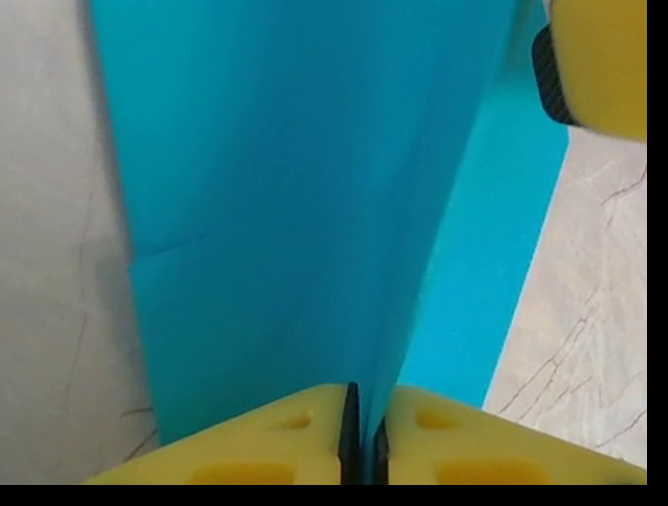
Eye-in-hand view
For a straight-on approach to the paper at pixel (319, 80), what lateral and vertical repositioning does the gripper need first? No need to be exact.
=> left by 7 millimetres; up by 38 millimetres
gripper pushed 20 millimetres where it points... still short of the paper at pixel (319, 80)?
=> yes
